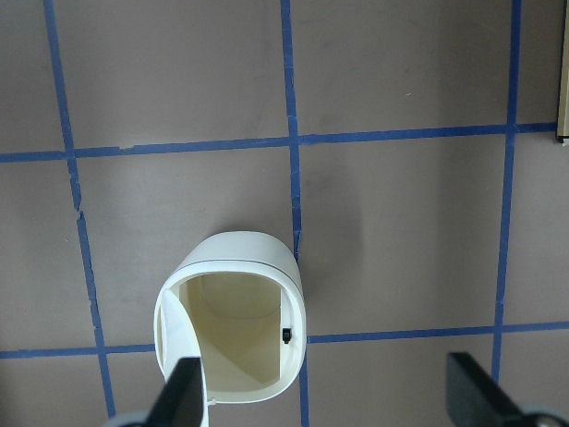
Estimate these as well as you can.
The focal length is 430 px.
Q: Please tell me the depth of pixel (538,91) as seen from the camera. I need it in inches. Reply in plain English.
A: 17.4 in or so.
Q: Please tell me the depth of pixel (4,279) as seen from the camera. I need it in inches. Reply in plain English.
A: 19.8 in or so.
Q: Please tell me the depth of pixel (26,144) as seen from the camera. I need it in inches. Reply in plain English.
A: 18.3 in or so.
